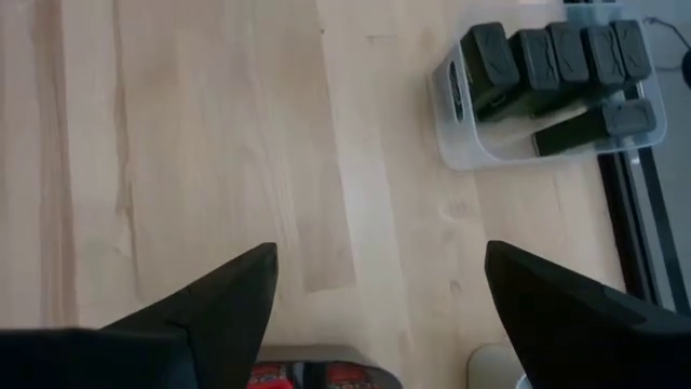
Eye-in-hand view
closer to camera: point (x=305, y=340) or point (x=256, y=277)?
Answer:
point (x=256, y=277)
Is point (x=531, y=96) out past 20 cm from the camera? Yes or no?
Answer:
yes
Please tell me the depth of point (x=408, y=15) as seen from the camera.
Answer:
37.8 cm
Estimate how far point (x=126, y=86) lies from point (x=373, y=124) in the physical scene.
Answer:
23.1 cm
How far is it from point (x=638, y=86) over to point (x=256, y=277)?
Answer:
39.5 cm
How far does the camera sit from point (x=373, y=124)?
Answer:
35.4 cm
